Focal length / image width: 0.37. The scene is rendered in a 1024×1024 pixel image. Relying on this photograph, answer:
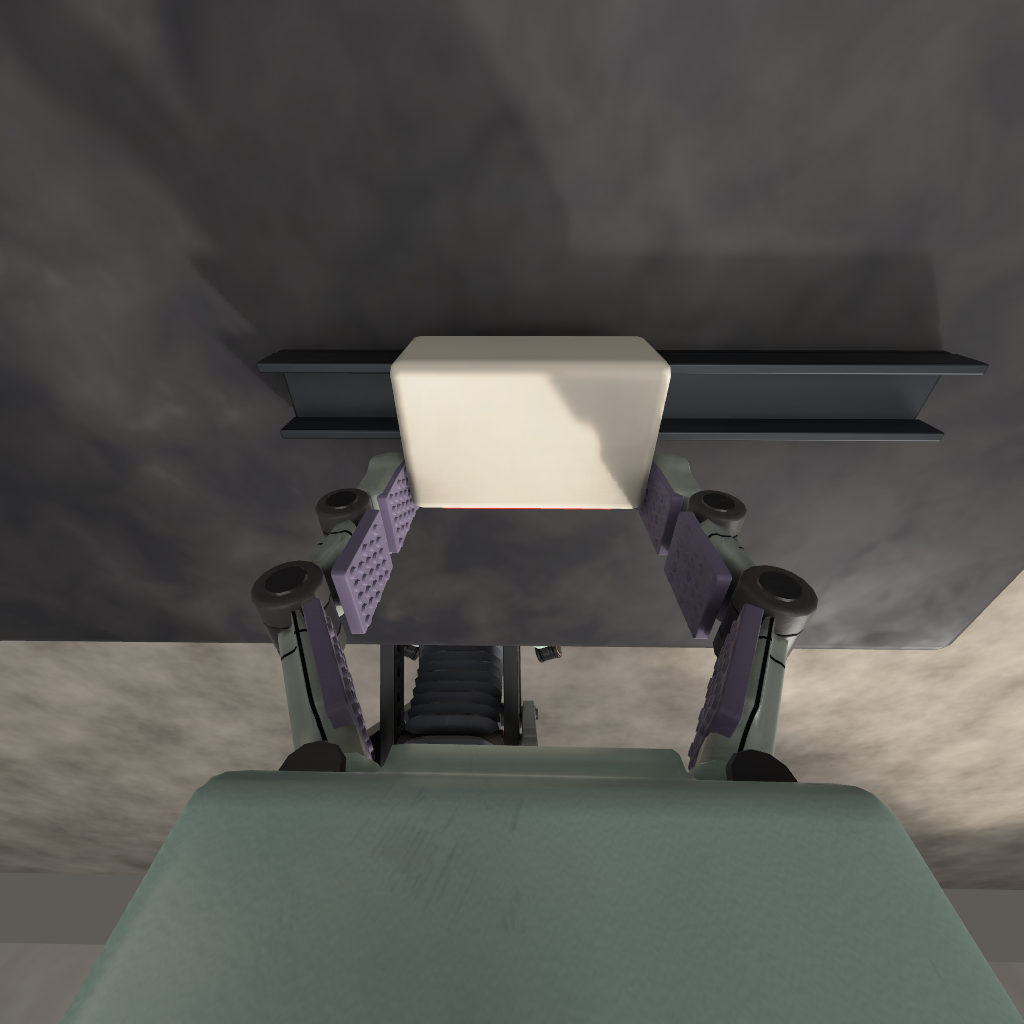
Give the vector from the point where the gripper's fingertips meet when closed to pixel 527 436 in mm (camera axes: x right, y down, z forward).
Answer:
(0, -18, -14)

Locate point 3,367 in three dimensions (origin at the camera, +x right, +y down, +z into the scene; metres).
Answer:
(-0.209, -0.059, 0.171)

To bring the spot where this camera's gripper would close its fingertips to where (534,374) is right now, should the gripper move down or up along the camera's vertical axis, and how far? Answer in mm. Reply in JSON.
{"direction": "up", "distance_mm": 33}

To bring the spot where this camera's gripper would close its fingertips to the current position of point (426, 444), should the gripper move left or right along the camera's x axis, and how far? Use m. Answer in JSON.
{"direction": "left", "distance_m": 0.031}

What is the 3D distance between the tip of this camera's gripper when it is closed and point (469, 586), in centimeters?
11.6

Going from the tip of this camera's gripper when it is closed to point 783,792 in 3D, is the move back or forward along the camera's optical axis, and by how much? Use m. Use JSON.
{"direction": "back", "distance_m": 0.095}

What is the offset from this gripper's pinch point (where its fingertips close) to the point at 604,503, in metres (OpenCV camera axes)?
(0.026, 0.002, 0.000)

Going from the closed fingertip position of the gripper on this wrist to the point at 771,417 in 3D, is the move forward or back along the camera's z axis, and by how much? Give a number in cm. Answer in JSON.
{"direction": "forward", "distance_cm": 3.3}

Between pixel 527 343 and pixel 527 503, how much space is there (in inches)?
2.00

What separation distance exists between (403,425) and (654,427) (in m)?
0.075

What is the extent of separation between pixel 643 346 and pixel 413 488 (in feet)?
0.279

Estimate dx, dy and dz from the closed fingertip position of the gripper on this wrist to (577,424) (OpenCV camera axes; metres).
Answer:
(0.014, -0.021, -0.016)

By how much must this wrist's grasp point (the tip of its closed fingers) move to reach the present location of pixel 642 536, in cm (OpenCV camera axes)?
(6.3, 1.8, 7.8)

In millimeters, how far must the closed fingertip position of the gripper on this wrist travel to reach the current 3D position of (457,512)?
78

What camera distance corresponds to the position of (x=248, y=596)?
249 mm

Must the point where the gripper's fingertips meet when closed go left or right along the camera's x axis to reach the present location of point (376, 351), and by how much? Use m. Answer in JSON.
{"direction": "left", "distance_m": 0.057}

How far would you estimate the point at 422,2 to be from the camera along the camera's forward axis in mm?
112

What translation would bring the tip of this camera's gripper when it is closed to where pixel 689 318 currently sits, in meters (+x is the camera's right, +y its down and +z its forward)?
(0.062, -0.068, 0.017)

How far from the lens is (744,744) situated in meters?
0.069

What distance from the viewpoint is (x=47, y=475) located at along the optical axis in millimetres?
201
